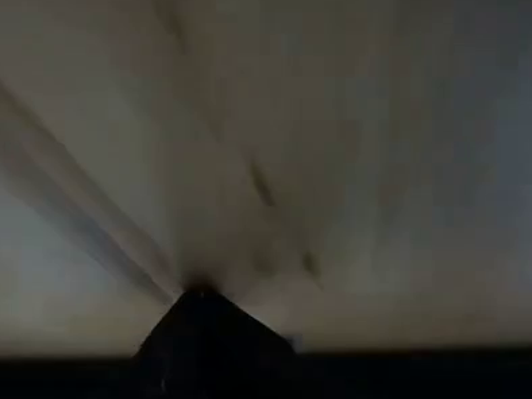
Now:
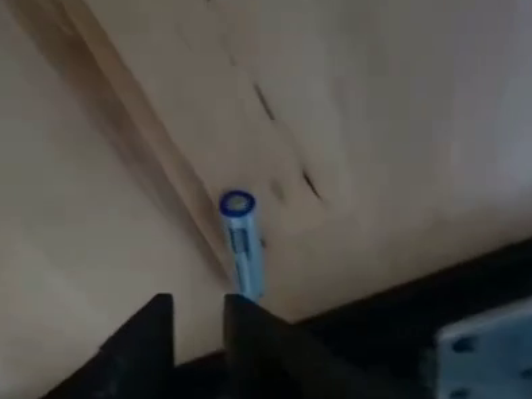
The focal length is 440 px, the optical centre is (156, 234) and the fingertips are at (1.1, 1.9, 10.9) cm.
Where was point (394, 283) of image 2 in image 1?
[393, 349]
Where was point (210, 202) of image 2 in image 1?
[167, 265]
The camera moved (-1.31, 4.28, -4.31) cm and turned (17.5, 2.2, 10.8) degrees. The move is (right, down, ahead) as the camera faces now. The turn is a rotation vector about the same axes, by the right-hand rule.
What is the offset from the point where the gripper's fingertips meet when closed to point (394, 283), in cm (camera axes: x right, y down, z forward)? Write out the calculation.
In image 1: (393, 349)
Lens distortion: small
With the camera's turn undone = (393, 349) rotated by (-17.5, -2.2, -10.8) degrees = (431, 452)
Disparity in y = 452 - 283 = 169 px
Pixels from centre = 452 - 234 = 218 px
Depth = (focal length * move down - pixels from centre * move ahead) / disparity = (440 * 4.28 - 218 * (-4.31)) / 169 = (1883.2 - (-939.58)) / 169 = 2822.78 / 169 = 16.7 cm
Right of the camera = (x - centre x) * depth / focal length = (394 - 156) * 16.7 / 440 = 9.0 cm
Down from the camera = (y - centre y) * depth / focal length = (283 - 234) * 16.7 / 440 = 1.9 cm
From the fingertips = (right, down, depth) - fingertips = (9.0, 1.9, 16.7) - (1.1, 1.9, 10.9) = (7.9, 0.0, 5.8) cm
Between the fingers? no
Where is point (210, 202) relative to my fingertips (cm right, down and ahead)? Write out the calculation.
In image 1: (167, 265)
Lens distortion: small
With the camera's turn undone = (167, 265) rotated by (-17.5, -2.2, -10.8) degrees = (170, 405)
Disparity in y = 405 - 202 = 203 px
Pixels from centre = 405 - 234 = 171 px
Depth = (focal length * move down - pixels from centre * move ahead) / disparity = (440 * 4.28 - 171 * (-4.31)) / 203 = (1883.2 - (-737.01)) / 203 = 2620.21 / 203 = 12.9 cm
Right of the camera = (x - centre x) * depth / focal length = (210 - 156) * 12.9 / 440 = 1.6 cm
Down from the camera = (y - centre y) * depth / focal length = (202 - 234) * 12.9 / 440 = -0.9 cm
From the fingertips = (right, down, depth) - fingertips = (1.6, -0.9, 12.9) - (1.1, 1.9, 10.9) = (0.5, -2.8, 2.0) cm
Between the fingers? no
